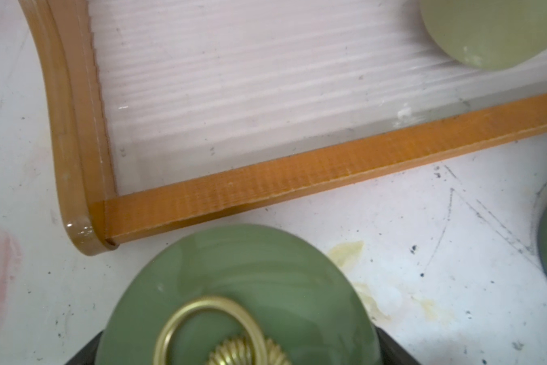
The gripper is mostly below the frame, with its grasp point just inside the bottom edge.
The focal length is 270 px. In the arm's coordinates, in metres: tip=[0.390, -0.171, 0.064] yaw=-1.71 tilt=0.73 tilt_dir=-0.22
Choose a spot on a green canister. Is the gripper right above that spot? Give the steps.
Green canister: at (236, 312)
Where the gripper would land: (240, 345)
Error right in the image ~ -0.003 m
Error up in the image ~ 0.016 m
Image right, in the arm's axes = (cos(yaw), sin(yaw)) = (cos(-1.71), sin(-1.71)) = (-0.139, -0.990)
Image up, in the arm's axes = (-sin(yaw), cos(yaw)) = (0.990, -0.139)
Move = error right * image right + error up * image up = -0.003 * (-0.139, -0.990) + 0.016 * (0.990, -0.139) = (0.016, 0.001) m
Goal = tip + move = (0.390, -0.171) + (0.016, 0.001) = (0.406, -0.170) m
Distance to move = sqrt(0.016**2 + 0.001**2) = 0.016 m
Lined up (within 0.02 m)? 0.016 < 0.02, so yes
